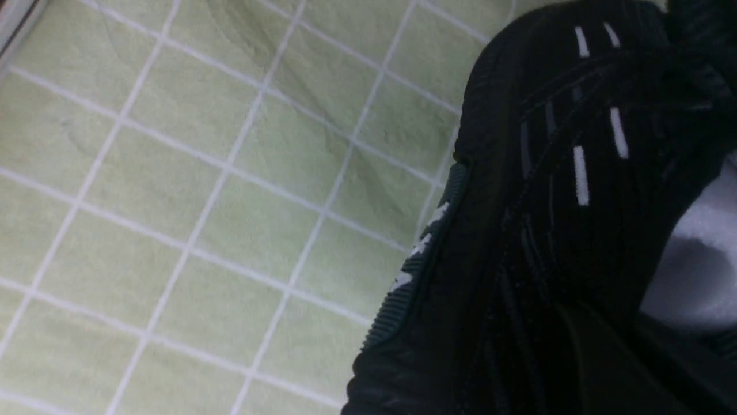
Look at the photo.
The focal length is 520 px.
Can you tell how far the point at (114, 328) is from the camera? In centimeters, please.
22.2 cm from the camera.

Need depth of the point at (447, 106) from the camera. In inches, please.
Roughly 10.6 in.

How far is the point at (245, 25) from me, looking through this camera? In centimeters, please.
About 24.4 cm.

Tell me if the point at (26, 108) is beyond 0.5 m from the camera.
No

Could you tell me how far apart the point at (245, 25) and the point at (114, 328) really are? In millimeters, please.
About 147 mm apart.

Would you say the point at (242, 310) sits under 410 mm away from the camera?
Yes

